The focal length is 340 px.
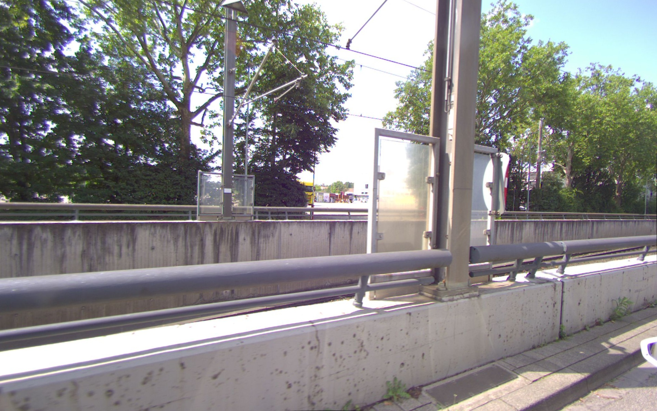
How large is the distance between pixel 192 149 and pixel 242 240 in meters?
11.5

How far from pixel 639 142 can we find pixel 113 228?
53504mm

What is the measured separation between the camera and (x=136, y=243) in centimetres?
833

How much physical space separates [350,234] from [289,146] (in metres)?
11.9

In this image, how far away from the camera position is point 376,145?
2.52 m

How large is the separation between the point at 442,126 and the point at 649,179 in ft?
245

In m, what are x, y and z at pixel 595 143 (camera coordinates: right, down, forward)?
(33.45, -7.82, 42.57)

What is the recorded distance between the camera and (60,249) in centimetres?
759

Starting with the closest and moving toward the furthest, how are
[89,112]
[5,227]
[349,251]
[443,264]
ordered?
[443,264] → [5,227] → [349,251] → [89,112]

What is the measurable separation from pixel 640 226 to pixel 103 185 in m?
36.0

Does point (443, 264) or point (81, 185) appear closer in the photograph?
point (443, 264)

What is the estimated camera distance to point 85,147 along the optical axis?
16338mm

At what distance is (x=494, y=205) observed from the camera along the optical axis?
10.8ft

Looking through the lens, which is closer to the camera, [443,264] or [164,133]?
[443,264]

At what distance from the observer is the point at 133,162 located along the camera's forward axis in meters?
17.6

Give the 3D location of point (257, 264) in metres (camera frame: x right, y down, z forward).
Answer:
(-2.19, 1.60, 10.00)

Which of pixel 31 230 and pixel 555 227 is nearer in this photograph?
pixel 31 230

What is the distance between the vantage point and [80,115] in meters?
16.0

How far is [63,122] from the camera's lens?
52.1 feet

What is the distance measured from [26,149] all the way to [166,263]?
42.7ft

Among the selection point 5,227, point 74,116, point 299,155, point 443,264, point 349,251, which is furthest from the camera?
point 299,155

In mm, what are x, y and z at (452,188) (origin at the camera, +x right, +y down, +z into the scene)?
(996, -152, 2750)

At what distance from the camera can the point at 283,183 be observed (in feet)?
73.3
